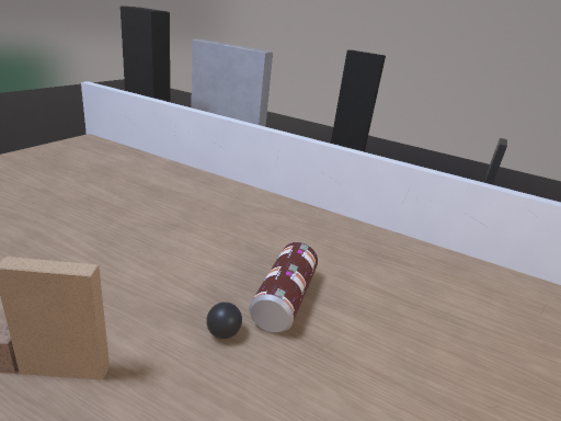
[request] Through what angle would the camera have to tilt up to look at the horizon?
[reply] 27 degrees
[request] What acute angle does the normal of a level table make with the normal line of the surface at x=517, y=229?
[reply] 90 degrees
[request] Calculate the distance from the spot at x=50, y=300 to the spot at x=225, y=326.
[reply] 169 millimetres
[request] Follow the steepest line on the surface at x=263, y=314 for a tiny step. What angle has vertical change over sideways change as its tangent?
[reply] 90 degrees
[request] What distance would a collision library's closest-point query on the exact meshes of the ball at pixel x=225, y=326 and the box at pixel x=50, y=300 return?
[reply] 101 millimetres
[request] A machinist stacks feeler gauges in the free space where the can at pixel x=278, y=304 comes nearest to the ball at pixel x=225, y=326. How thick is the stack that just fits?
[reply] 12 millimetres
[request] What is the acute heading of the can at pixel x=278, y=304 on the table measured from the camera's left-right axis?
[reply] 72 degrees
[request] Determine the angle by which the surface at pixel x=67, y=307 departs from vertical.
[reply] 0 degrees
